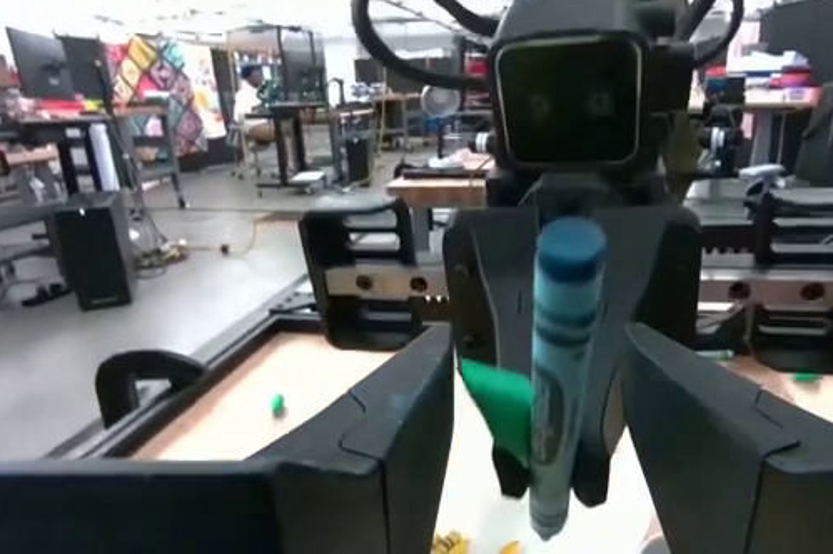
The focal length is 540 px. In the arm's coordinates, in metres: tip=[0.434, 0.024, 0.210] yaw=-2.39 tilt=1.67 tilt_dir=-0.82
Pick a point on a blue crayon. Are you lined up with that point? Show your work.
Blue crayon: pixel (573, 244)
Spot straight below the gripper: (540, 505)
Offset right in the picture: about 0.002 m
Offset up in the picture: about -0.026 m (measured in the arm's xy plane; from this camera angle, the point appears above the landing spot)
Picture right, in the arm's axes = (cos(yaw), sin(yaw)) = (cos(-2.39), sin(-2.39)) = (-0.731, -0.683)
Picture up, in the arm's axes = (-sin(yaw), cos(yaw)) = (0.683, -0.731)
Move = offset right * picture right + offset up * picture up = 0.002 * (-0.731, -0.683) + (-0.026) * (0.683, -0.731) = (-0.019, 0.018) m
Goal = tip + move = (0.434, 0.024) + (-0.019, 0.018) = (0.415, 0.042) m
Length of the move = sqrt((-0.019)^2 + 0.018^2) = 0.026 m
Lined up (within 0.02 m)? 0.026 >= 0.02, so no
